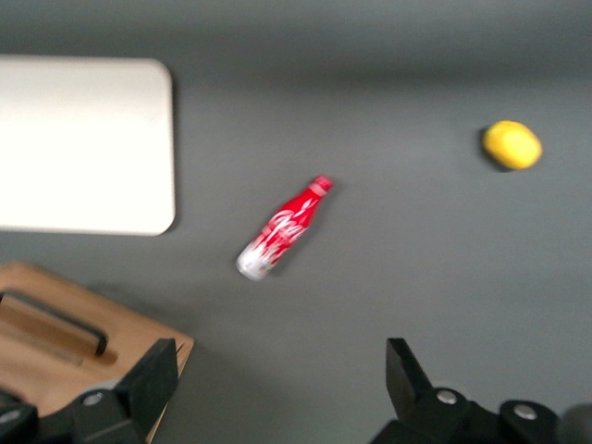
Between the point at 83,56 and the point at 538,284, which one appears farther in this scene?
the point at 538,284

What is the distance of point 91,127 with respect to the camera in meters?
0.56

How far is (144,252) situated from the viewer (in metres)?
0.60

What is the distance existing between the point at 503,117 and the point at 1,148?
2.625ft

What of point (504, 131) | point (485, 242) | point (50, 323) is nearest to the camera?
point (50, 323)

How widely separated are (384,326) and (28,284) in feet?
1.90

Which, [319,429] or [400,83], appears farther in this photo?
[319,429]

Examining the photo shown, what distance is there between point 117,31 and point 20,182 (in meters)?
0.29

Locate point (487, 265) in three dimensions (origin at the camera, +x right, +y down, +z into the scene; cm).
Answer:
(30.9, 7.0, 58.6)

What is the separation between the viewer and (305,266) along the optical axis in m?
0.59

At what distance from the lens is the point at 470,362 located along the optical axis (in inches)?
24.30

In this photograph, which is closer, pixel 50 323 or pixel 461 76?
pixel 50 323

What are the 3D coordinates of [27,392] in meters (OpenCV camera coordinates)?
(-0.304, 0.190, 0.394)

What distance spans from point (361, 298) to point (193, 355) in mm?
313

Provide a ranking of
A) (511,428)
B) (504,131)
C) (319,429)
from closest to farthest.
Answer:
(511,428) < (504,131) < (319,429)

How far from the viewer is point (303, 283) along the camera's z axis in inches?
23.65

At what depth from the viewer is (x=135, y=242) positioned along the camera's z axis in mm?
596

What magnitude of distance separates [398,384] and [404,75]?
0.52m

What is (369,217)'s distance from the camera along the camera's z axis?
0.58 metres

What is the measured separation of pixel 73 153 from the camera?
1.875 ft

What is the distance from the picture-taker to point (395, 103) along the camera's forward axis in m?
0.55

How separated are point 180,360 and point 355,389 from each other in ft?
1.01

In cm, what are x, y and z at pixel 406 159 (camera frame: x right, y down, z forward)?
(16.7, -9.9, 56.0)
